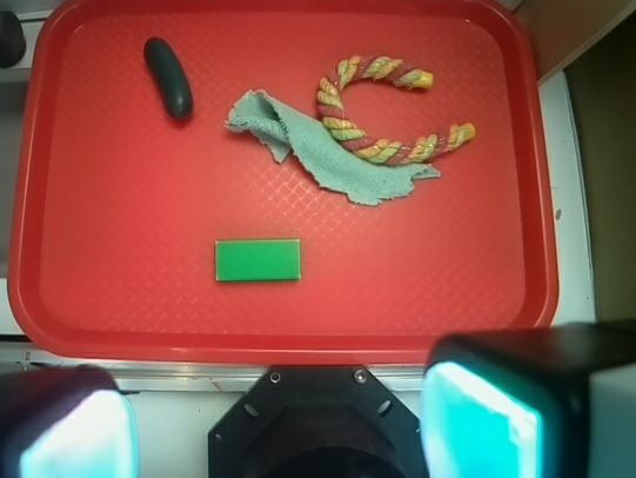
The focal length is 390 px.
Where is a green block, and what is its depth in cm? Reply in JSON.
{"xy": [258, 260], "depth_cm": 27.3}
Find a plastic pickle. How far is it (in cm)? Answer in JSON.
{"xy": [168, 77], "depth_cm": 28.6}
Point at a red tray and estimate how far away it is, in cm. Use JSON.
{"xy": [278, 342], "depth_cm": 27.2}
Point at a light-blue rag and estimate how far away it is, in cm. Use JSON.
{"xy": [325, 159], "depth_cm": 28.3}
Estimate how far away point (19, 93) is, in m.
0.309
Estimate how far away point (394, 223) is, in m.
0.289
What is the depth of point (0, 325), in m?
0.285
